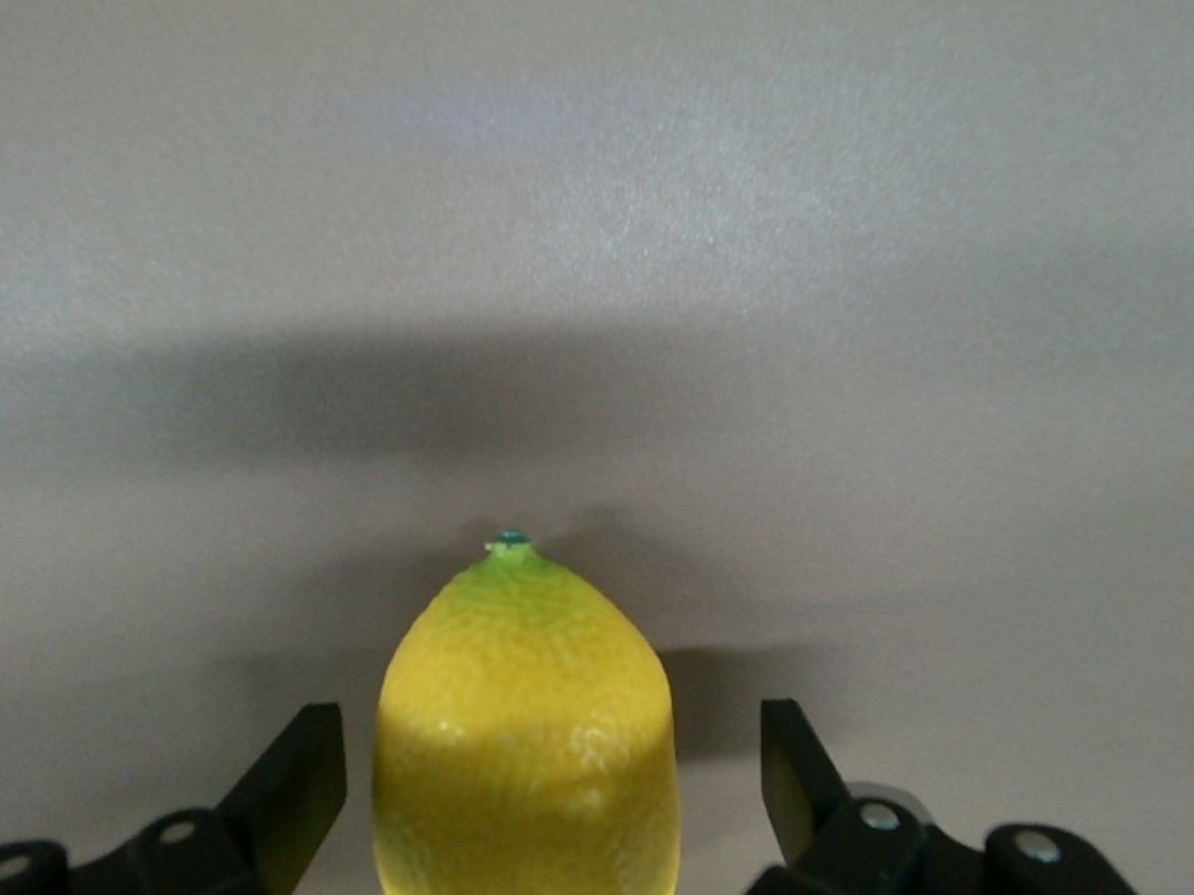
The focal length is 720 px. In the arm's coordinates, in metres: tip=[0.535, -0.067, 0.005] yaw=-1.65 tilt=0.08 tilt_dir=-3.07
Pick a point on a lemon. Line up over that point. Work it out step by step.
Lemon: at (527, 728)
Spot straight below the gripper: (554, 713)
Gap right in the picture ≈ -0.003 m
Gap up in the picture ≈ 0.022 m, ignoring height (the point only appears below the landing spot because of the viewpoint)
Picture right, in the arm's axes = (cos(yaw), sin(yaw)) = (cos(-1.65), sin(-1.65)) = (-0.079, -0.997)
Picture up, in the arm's axes = (-sin(yaw), cos(yaw)) = (0.997, -0.079)
Move = gap right × picture right + gap up × picture up = -0.003 × (-0.079, -0.997) + 0.022 × (0.997, -0.079) = (0.022, 0.001) m
Goal = tip + move = (0.535, -0.067) + (0.022, 0.001) = (0.557, -0.066) m
Distance to move = √(0.022² + 0.001²) = 0.022 m
Lined up already (within 0.02 m)? 0.022 ≥ 0.02, so no
